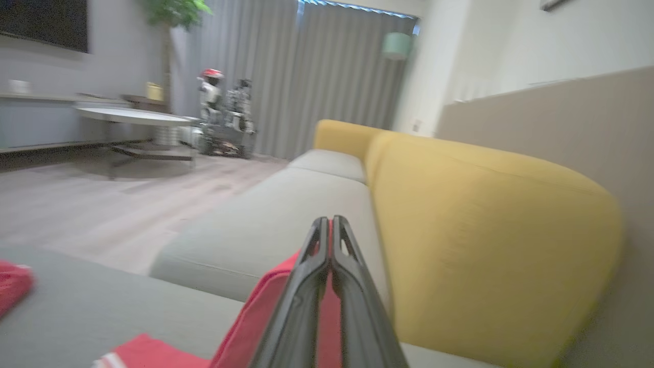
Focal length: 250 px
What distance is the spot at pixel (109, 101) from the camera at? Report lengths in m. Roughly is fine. 2.2
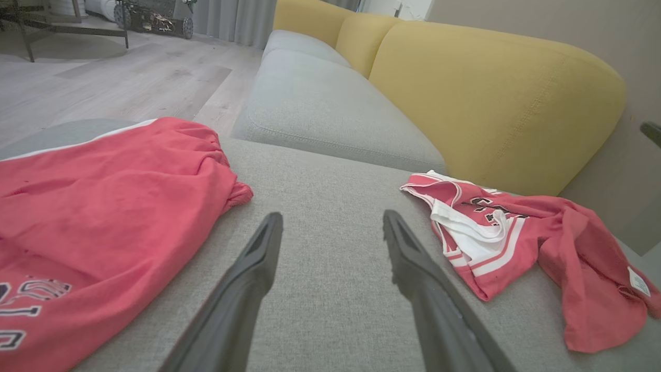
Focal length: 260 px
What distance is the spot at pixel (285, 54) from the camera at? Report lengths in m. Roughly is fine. 1.3
